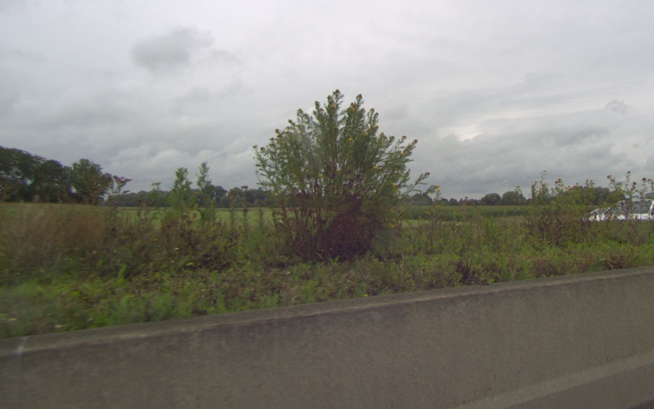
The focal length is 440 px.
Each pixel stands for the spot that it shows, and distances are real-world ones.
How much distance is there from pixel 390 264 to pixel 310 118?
6.25ft

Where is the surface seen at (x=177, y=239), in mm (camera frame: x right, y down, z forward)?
(-1212, 274, 3758)

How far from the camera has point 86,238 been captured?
3.67 meters

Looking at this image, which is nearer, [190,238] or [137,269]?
[137,269]

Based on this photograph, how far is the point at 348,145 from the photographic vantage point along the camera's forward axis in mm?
4533

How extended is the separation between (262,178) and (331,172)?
2.19 ft

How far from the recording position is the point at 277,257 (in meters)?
3.98

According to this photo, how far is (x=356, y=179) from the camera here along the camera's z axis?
443 cm

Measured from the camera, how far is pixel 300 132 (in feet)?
16.1

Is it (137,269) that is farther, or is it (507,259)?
(507,259)

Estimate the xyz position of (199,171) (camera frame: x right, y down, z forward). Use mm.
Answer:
(-1100, -273, 3990)

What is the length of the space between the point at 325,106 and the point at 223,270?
5.53ft

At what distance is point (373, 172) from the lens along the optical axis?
4.39 m

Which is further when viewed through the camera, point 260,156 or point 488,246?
point 488,246

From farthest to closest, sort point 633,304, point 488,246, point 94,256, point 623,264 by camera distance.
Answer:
1. point 488,246
2. point 623,264
3. point 94,256
4. point 633,304

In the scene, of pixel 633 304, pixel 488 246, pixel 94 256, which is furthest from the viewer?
pixel 488 246

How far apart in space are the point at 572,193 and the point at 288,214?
169 inches

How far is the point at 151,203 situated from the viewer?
4.22 metres

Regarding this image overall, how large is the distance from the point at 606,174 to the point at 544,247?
2284 millimetres

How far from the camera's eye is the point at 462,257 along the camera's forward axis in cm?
425

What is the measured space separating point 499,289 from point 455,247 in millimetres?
2082

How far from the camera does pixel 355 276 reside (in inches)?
124

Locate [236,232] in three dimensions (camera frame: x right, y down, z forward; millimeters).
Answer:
(-894, 263, 4533)
